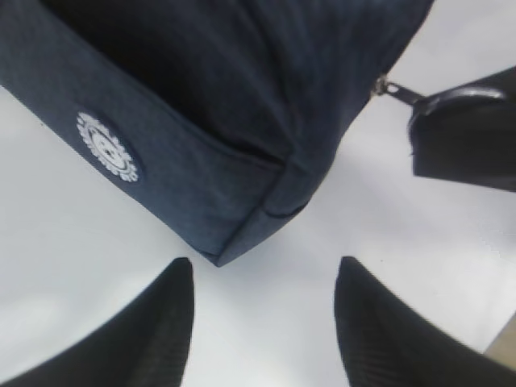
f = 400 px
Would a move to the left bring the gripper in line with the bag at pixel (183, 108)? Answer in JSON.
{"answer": true}

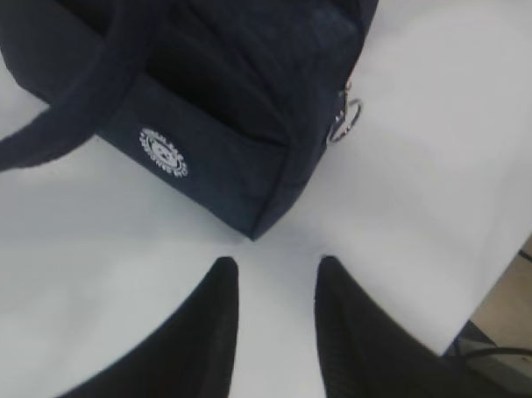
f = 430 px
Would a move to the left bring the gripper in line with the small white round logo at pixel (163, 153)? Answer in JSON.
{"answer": true}

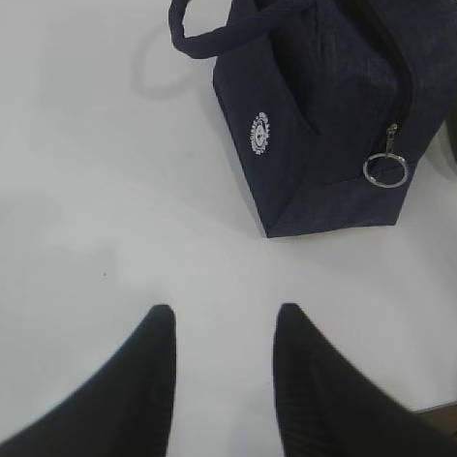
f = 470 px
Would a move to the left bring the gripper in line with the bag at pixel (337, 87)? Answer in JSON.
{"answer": false}

